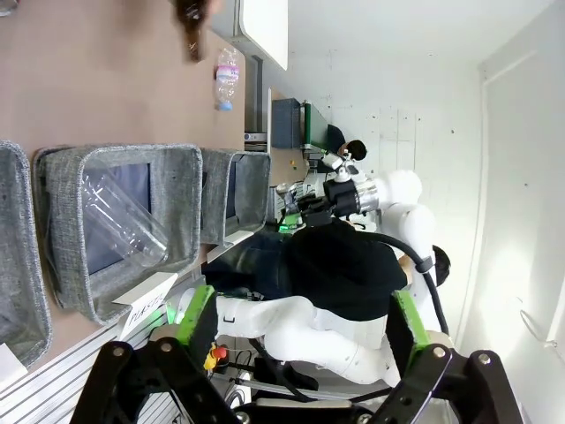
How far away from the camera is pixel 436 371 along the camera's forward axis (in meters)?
0.083

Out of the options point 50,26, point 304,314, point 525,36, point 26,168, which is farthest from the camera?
point 525,36

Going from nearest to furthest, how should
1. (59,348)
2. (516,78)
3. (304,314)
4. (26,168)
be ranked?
(26,168)
(59,348)
(304,314)
(516,78)

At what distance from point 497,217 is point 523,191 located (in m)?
0.474

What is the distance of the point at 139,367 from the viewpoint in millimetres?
92

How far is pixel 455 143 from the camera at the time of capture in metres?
2.779

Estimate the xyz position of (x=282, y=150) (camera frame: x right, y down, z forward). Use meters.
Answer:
(0.003, -0.450, 2.150)

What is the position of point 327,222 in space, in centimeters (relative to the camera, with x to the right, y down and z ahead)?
(10.3, 1.2, 73.3)

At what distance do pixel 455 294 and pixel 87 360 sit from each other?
3.301 m

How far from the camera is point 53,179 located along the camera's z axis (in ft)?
1.002

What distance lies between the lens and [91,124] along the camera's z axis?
0.410 m

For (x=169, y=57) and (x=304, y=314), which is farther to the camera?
(x=304, y=314)

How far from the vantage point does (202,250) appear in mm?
753

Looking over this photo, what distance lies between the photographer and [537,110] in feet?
5.715

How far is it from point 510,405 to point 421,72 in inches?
132.18

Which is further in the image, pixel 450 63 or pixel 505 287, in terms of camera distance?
pixel 450 63

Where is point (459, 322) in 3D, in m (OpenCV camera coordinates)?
(1.914, 1.146, 2.967)

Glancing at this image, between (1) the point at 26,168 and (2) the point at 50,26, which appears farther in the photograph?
(2) the point at 50,26

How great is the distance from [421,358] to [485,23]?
2.825 m

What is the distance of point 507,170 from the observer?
7.470 ft

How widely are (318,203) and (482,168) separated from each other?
277.0 cm

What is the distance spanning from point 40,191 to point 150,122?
0.917 feet

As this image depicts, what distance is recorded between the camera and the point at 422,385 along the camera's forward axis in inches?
3.09
